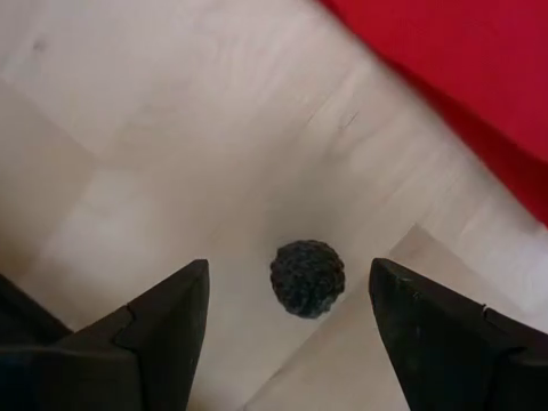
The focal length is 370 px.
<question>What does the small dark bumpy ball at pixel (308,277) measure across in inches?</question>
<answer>Around 0.9 in</answer>
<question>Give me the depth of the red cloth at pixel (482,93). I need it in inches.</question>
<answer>Around 4.1 in</answer>
